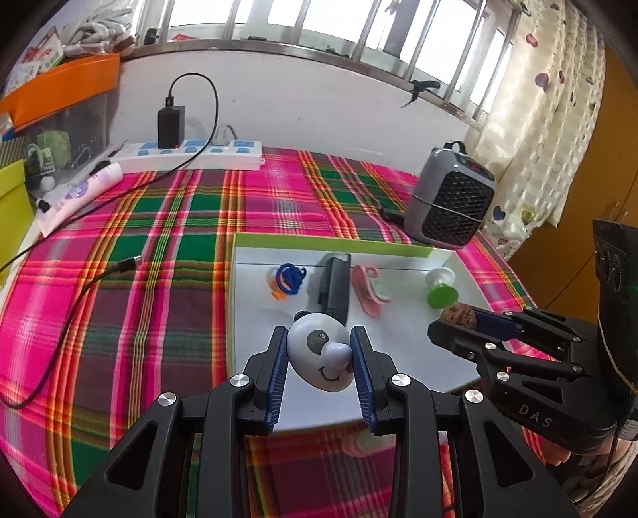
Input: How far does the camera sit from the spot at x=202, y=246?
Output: ~210 mm
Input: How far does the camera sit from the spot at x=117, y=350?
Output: ~124 mm
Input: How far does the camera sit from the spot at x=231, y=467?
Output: ~42 mm
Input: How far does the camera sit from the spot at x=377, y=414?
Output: ~67 mm
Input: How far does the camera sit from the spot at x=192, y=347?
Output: ~146 mm
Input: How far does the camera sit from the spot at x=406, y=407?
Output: ~64 mm
